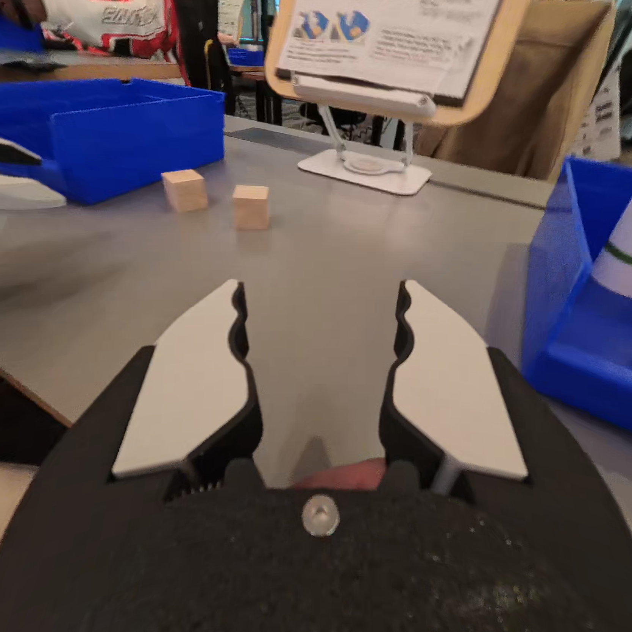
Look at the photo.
Determine whether pixel (86,2) or the blue bin at (559,369) is closer to the camera.
Answer: the blue bin at (559,369)
Determine whether pixel (197,56) or pixel (531,275) is closer to the camera.
Answer: pixel (531,275)
Determine whether pixel (105,68) or pixel (301,291) is closer to the camera.
Answer: pixel (301,291)
So how far away from us is pixel (621,224) in this picture?
Answer: 29.5 cm
what depth is pixel (420,239) at
Answer: 38.0 cm
